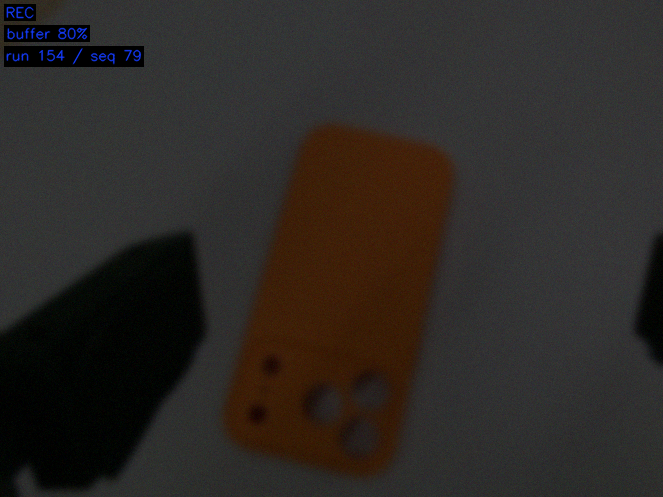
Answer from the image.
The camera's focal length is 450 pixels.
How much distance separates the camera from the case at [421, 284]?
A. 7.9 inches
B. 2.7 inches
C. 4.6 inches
A.
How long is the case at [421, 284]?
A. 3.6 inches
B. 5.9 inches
B.
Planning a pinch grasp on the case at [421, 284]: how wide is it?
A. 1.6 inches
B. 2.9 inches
B.
